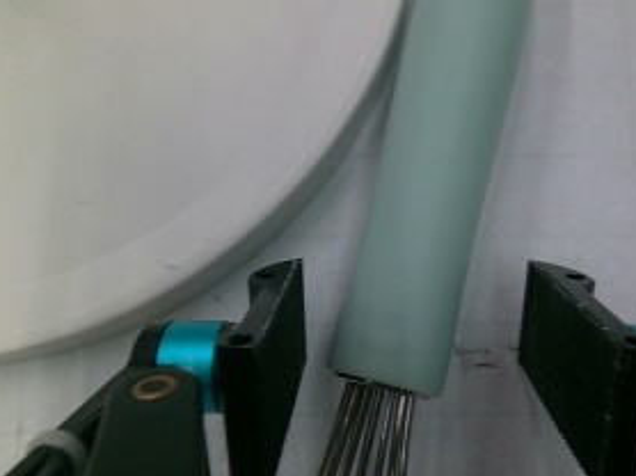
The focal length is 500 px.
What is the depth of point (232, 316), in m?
0.113
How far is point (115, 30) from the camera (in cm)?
11.0
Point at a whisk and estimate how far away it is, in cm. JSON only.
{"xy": [465, 33], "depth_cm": 9.8}
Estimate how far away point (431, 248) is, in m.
0.093
